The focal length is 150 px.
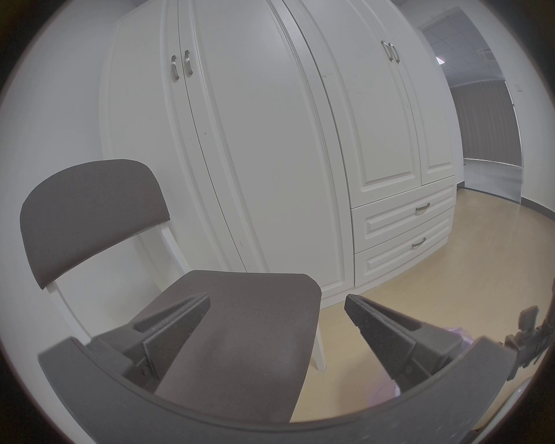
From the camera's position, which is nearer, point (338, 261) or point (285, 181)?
point (285, 181)

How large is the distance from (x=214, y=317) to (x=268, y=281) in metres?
0.112

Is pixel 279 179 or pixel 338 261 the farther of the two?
pixel 338 261

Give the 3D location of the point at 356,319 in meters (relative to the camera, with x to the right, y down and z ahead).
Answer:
(0.049, 0.060, 0.076)

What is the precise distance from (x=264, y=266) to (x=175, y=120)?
0.548 m

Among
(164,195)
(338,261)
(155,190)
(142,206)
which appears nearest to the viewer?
(142,206)

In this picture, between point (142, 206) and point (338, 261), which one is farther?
point (338, 261)

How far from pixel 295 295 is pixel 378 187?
47.7 cm

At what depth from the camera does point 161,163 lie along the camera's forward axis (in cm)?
36.4

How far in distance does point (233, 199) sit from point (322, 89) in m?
0.431

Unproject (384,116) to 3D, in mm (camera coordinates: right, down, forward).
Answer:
(380, -376, 387)

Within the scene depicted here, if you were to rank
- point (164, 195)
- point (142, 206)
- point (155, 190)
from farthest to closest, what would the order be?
point (164, 195) > point (155, 190) > point (142, 206)

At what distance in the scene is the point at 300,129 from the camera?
0.385m

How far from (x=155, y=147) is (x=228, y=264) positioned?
446 millimetres

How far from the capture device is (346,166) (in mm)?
431

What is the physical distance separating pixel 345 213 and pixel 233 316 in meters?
0.442

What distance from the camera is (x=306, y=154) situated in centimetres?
40.8

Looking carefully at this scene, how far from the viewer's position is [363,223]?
49.7 cm

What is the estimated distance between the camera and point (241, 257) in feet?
1.589

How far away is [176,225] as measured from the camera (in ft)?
1.400

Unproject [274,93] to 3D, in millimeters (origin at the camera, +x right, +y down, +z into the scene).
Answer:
(-7, -368, 344)

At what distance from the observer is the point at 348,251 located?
1.722 feet

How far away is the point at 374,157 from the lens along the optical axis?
1.412ft
